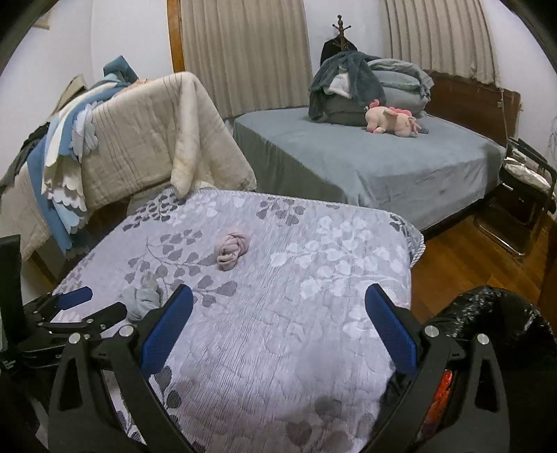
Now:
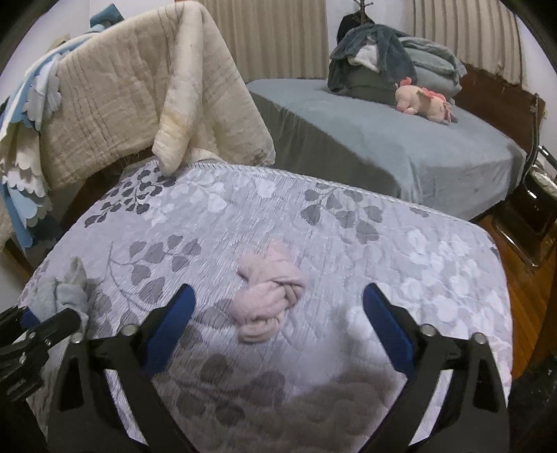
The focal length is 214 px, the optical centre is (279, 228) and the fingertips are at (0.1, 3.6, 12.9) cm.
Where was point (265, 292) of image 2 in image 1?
[226, 239]
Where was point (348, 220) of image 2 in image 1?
[282, 215]
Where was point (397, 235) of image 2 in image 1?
[311, 220]
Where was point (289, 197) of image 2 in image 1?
[251, 205]
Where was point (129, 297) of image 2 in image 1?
[161, 259]
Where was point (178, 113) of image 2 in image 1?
[185, 158]
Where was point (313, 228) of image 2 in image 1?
[262, 220]
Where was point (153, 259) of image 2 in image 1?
[175, 242]
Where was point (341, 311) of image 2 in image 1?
[268, 255]
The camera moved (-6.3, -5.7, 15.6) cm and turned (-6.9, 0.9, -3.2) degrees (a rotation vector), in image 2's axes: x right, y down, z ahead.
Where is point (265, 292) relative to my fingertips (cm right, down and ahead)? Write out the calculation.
Match in image 1: (226, 239)
Lens distortion: small
Corrected for the turn = (226, 239) rotated by (6.9, -0.9, 3.2) degrees = (222, 210)
Shift in y = 210 - 292 = -82 px
Pixels from centre = 210 - 228 = -18 px
Depth = (focal length * move down - pixels from centre * move ahead) / shift = (214 * (-5.7) - (-18) * 15.6) / (-82) = (-1219.8 - (-280.8)) / (-82) = -939 / (-82) = 11.5 cm
Right of the camera = (x - centre x) * depth / focal length = (265 - 279) * 11.5 / 214 = -0.8 cm
Down from the camera = (y - centre y) * depth / focal length = (292 - 228) * 11.5 / 214 = 3.4 cm
Offset = (right, down, depth) - fingertips = (-0.8, 3.4, 11.5) - (0.1, 3.6, 12.9) = (-0.9, -0.2, -1.4) cm
Would the fingertips close on that exact spot? yes
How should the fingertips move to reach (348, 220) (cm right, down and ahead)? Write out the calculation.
Match in image 1: (282, 215)
Lens distortion: small
Corrected for the turn = (282, 215) rotated by (6.9, -0.9, 3.2) degrees = (280, 189)
Shift in x = 280 - 348 = -68 px
Pixels from centre = 280 - 279 = 1 px
Depth = (focal length * move right - pixels from centre * move ahead) / shift = (214 * (-6.3) - 1 * 15.6) / (-68) = (-1348.2 - 15.6) / (-68) = -1363.8 / (-68) = 20.1 cm
Right of the camera: about 6.7 cm
Down from the camera: about -0.8 cm
Offset = (right, down, depth) - fingertips = (6.7, -0.8, 20.1) - (0.1, 3.6, 12.9) = (6.6, -4.4, 7.2) cm
Would the fingertips close on that exact spot? no
